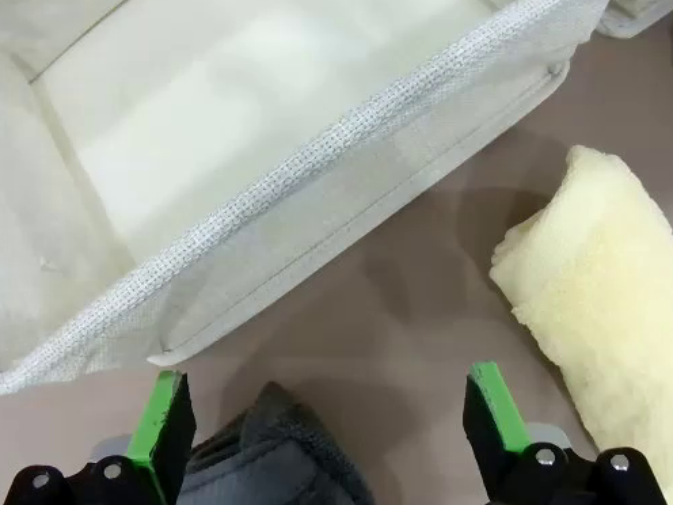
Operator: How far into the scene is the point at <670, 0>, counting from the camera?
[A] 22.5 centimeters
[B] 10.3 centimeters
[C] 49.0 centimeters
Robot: [A]
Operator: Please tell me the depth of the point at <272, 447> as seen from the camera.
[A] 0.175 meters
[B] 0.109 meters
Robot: [A]
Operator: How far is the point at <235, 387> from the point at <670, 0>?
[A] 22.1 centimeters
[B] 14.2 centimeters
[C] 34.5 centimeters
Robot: [C]
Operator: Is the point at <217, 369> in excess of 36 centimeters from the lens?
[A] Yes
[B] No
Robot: [B]
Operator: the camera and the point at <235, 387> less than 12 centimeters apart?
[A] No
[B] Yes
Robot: [A]
